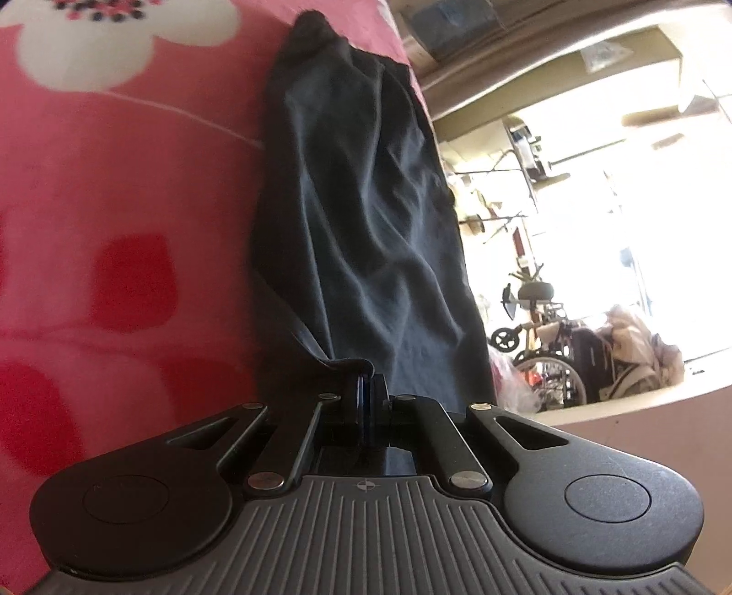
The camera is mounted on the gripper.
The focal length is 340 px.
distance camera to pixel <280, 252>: 16.5 cm
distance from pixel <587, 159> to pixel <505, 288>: 102.9 cm
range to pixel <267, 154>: 17.0 cm
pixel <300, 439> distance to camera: 7.6 cm
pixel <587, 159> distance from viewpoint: 172.2 cm
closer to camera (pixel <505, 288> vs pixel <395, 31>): pixel <395, 31>
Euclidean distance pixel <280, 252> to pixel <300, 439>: 10.9 cm
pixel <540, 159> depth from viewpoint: 154.8 cm
